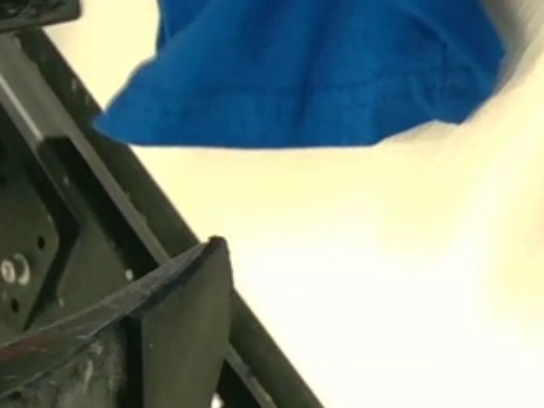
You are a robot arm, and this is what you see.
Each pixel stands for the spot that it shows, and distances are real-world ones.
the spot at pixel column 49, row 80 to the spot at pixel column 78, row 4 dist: 170 mm.
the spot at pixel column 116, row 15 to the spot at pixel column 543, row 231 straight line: 202 mm.
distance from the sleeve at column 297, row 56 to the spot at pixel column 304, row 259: 67 mm.
